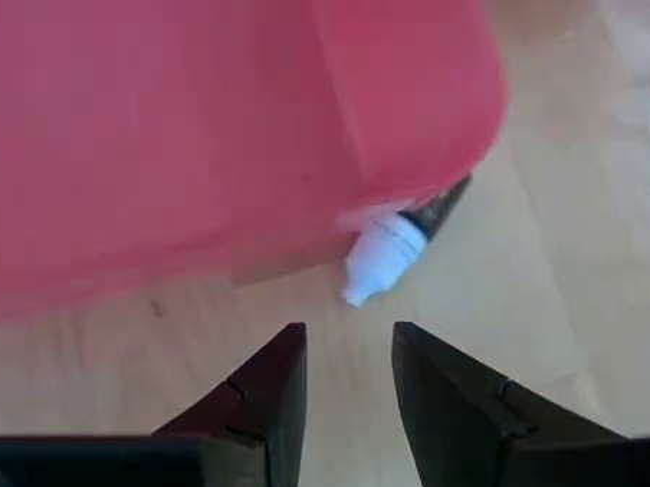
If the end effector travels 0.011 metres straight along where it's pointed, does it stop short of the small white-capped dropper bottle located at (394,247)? Yes.
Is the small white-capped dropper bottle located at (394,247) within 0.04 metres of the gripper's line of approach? Yes.
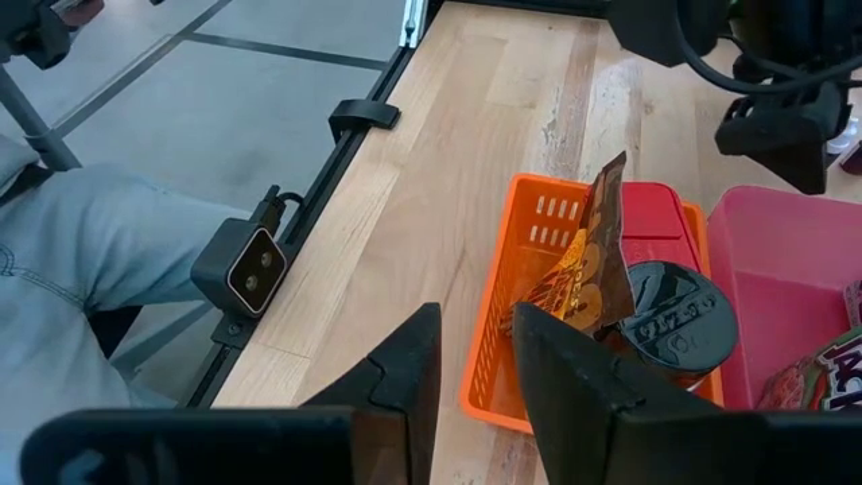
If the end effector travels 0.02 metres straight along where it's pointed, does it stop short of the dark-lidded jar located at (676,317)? Yes.
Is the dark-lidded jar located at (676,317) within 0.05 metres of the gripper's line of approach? No.
